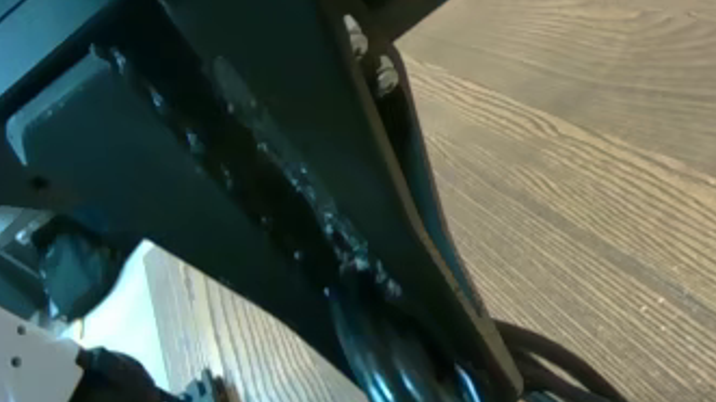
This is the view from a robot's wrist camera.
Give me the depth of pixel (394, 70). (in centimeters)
13.8 centimeters
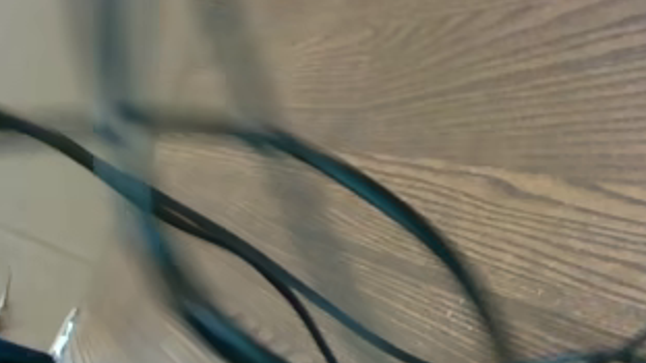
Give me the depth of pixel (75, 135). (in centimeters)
96.3 centimeters
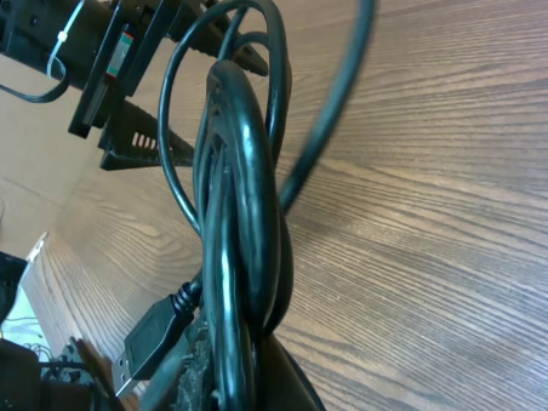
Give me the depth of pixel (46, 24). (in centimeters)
20.9 centimeters
